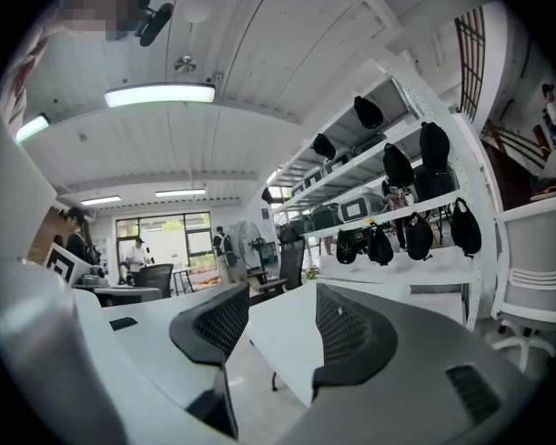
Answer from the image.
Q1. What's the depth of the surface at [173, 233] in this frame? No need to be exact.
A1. 391 centimeters

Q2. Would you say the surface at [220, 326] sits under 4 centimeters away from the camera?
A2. no

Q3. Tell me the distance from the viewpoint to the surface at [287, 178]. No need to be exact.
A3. 191 centimeters

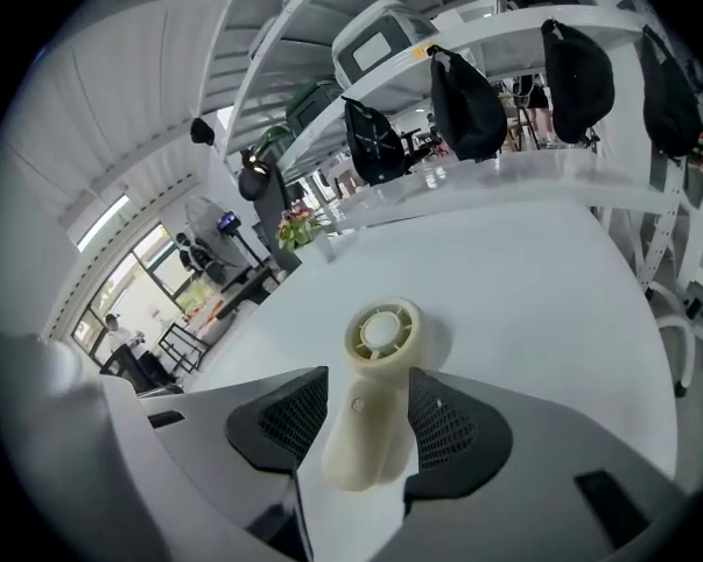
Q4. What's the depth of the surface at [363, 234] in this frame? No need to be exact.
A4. 45 centimeters

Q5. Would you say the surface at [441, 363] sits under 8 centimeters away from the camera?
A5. no

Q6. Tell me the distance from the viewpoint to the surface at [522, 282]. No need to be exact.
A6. 13 centimeters

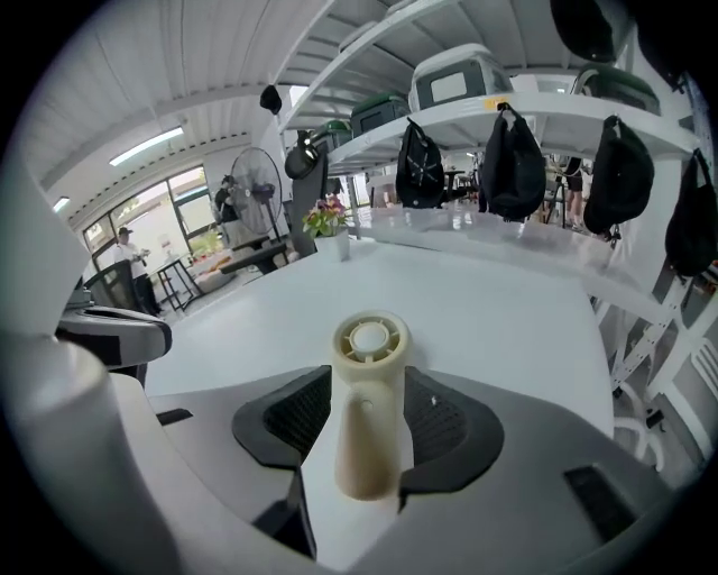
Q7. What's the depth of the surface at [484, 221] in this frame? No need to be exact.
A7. 65 centimeters

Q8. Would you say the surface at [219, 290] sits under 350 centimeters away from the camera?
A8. yes

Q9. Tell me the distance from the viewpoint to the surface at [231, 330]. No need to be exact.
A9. 24 centimeters

